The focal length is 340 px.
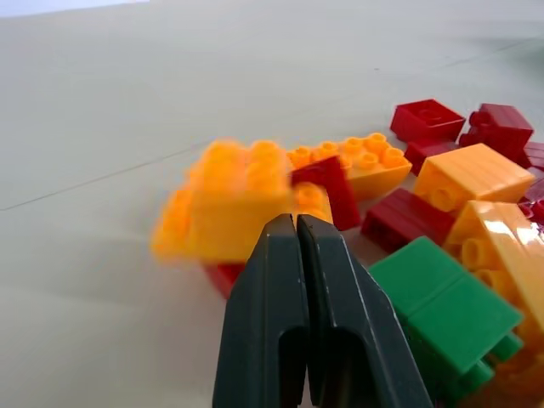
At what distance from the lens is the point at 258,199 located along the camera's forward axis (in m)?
0.114

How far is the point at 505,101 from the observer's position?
10.83 inches

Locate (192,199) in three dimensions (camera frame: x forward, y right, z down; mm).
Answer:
(116, -27, -2)

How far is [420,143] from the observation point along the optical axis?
203mm

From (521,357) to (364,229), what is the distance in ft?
0.253

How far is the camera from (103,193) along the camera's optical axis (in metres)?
0.177

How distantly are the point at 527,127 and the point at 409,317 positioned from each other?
156 millimetres

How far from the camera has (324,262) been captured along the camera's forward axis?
6.8 cm

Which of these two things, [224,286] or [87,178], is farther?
[87,178]

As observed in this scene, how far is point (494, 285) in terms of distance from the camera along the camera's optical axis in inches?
4.37

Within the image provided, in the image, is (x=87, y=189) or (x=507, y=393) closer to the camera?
(x=507, y=393)

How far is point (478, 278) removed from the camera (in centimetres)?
11.7

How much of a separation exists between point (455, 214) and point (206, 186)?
11.0 centimetres

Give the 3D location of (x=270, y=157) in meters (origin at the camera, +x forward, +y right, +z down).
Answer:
(0.134, 0.000, -0.019)

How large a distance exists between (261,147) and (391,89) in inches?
7.67

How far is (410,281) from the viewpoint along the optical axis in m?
0.106

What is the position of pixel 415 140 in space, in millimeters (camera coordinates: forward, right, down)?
(217, 93, -42)

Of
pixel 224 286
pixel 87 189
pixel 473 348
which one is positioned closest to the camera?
pixel 473 348

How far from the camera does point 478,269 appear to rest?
0.119m

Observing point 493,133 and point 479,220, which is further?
point 493,133

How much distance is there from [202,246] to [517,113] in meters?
0.202

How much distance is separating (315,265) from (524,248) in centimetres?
9.2

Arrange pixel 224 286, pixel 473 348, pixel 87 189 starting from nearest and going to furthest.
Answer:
pixel 473 348 → pixel 224 286 → pixel 87 189
